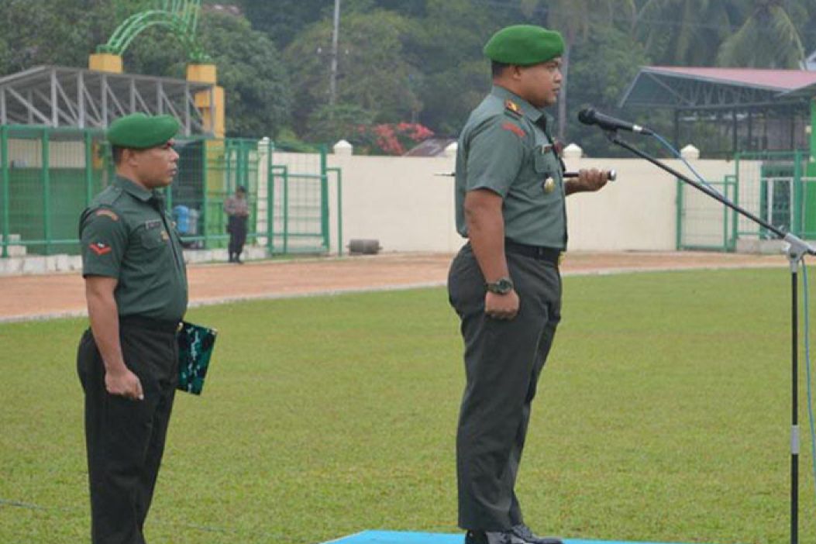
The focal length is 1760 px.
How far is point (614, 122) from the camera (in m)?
6.297
